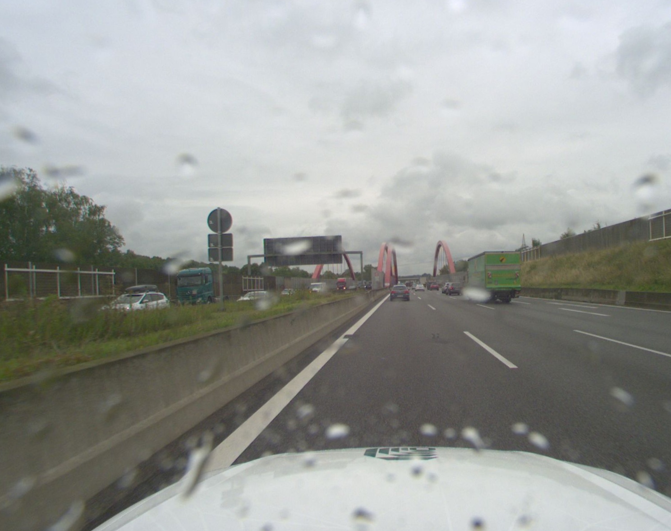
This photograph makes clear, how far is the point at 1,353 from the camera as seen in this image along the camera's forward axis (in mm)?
5254

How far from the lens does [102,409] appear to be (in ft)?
12.3

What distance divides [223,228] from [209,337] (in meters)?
8.51

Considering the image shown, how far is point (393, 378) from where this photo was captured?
270 inches

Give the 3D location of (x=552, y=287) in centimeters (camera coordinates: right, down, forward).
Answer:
(2376, 240, 4484)

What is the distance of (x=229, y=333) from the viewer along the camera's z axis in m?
6.55

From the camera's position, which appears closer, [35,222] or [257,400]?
[257,400]

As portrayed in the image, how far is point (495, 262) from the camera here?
29.3 meters

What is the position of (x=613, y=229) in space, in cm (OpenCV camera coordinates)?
(2967, -388, 4313)

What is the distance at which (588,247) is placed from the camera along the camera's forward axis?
49.3 m

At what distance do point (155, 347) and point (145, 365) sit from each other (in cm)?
33

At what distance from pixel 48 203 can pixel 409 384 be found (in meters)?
61.7

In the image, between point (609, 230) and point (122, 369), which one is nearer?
point (122, 369)

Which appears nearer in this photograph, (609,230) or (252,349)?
(252,349)

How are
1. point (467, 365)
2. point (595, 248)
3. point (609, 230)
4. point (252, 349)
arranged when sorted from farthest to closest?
point (595, 248) → point (609, 230) → point (467, 365) → point (252, 349)

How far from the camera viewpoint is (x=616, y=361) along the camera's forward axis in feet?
24.9

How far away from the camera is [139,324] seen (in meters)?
7.53

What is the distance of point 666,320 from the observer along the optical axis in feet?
49.9

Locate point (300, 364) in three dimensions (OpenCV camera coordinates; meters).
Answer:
(-0.62, 1.89, 8.55)

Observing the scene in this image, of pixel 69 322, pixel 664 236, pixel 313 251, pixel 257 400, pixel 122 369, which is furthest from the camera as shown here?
pixel 313 251

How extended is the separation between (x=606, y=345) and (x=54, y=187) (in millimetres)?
66763

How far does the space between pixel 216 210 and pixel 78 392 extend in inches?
422

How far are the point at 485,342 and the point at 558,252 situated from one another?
2238 inches
